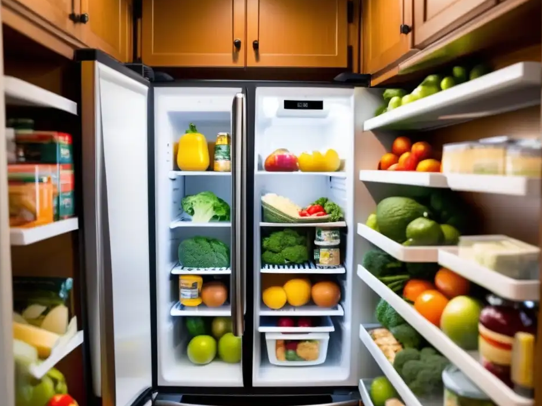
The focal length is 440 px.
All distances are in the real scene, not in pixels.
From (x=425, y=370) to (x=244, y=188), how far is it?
851 mm

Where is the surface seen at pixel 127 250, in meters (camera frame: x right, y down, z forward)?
(-0.51, 0.17, 1.57)

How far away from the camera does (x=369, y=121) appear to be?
1.80 metres

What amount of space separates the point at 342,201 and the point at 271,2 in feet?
3.04

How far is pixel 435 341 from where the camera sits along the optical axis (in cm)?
118

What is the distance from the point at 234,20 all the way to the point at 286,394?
5.31ft

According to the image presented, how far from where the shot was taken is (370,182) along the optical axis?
1.88 m

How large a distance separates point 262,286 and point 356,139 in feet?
2.72

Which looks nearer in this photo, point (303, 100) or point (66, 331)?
point (66, 331)

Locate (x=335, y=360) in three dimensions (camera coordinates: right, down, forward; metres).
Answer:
(0.31, 0.76, 2.12)

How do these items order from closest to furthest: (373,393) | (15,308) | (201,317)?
(15,308)
(373,393)
(201,317)

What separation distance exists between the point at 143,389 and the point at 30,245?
2.51 ft

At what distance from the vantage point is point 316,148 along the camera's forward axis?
228 centimetres

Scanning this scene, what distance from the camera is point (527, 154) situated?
2.86 ft

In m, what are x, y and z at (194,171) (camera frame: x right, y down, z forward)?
(-0.34, -0.14, 1.93)

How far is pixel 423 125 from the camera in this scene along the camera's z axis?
177 centimetres

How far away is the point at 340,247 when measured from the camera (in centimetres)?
211

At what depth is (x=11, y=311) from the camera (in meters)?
1.00

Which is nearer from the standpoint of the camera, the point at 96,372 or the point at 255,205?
the point at 96,372

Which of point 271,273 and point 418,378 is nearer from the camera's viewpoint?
point 418,378

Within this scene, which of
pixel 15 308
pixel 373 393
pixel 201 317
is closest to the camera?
pixel 15 308

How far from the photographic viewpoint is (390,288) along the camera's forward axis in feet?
5.09

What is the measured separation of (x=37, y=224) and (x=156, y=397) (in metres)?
1.08
